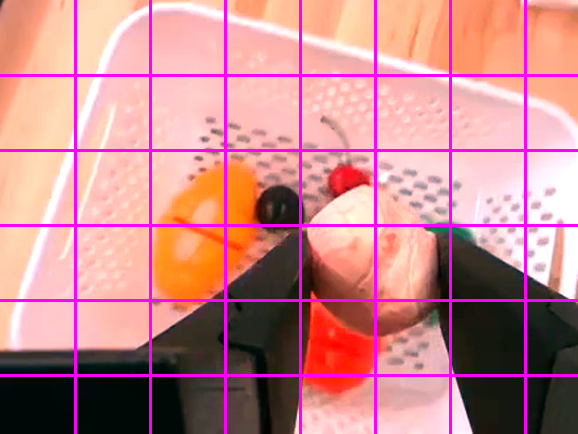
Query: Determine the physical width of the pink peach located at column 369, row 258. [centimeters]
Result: approx. 2.7 cm
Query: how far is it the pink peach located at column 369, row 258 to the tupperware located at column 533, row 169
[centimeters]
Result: approx. 14.6 cm
